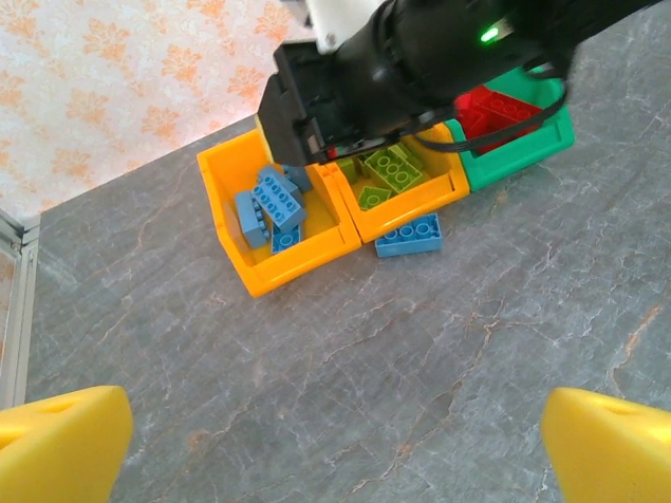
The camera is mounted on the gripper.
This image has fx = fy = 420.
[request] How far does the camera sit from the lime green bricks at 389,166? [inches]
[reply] 17.5 inches, roughly.
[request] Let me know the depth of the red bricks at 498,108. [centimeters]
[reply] 45.2 centimeters from the camera.
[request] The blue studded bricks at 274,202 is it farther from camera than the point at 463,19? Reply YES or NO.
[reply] YES.
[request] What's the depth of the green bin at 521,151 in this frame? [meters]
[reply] Around 0.416 meters.
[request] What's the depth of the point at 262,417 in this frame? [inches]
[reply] 14.1 inches from the camera.
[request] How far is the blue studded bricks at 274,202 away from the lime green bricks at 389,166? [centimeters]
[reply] I'd say 12.9 centimeters.
